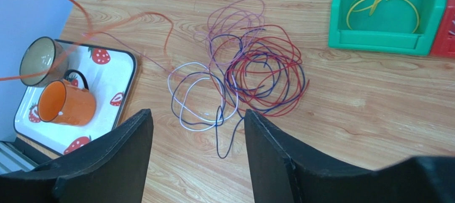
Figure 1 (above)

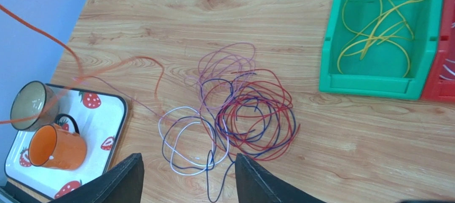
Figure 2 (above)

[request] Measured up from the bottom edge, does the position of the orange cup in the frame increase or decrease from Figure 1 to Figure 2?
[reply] decrease
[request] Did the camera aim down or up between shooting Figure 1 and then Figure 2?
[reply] up
